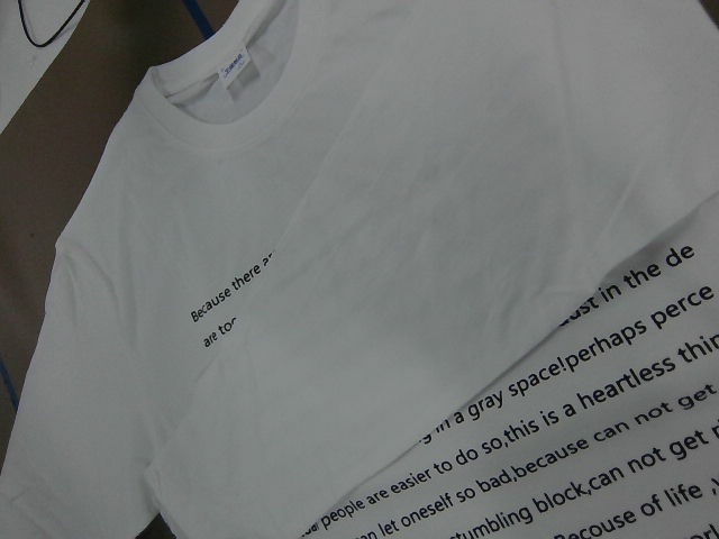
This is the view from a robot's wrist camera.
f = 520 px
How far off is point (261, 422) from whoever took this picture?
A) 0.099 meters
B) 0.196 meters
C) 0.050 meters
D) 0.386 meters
D) 0.386 meters
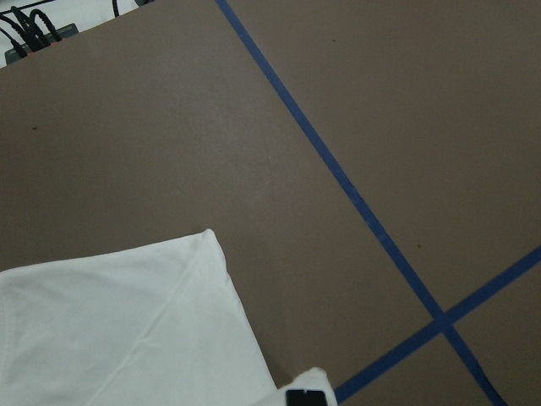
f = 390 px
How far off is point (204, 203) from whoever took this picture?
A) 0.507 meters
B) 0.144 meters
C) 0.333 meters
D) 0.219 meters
C) 0.333 meters
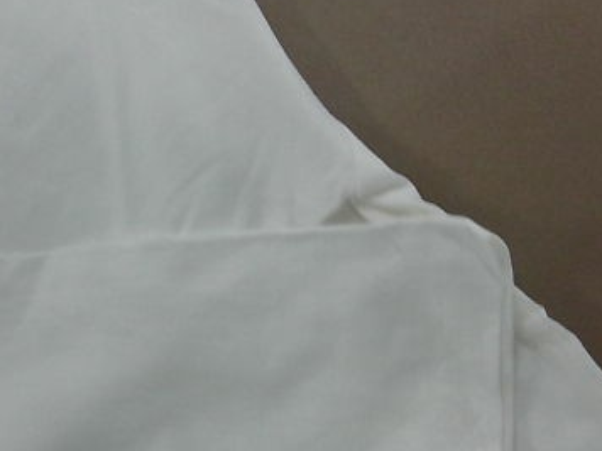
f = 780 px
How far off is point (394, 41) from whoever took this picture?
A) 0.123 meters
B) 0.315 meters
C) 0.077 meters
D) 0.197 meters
B) 0.315 meters
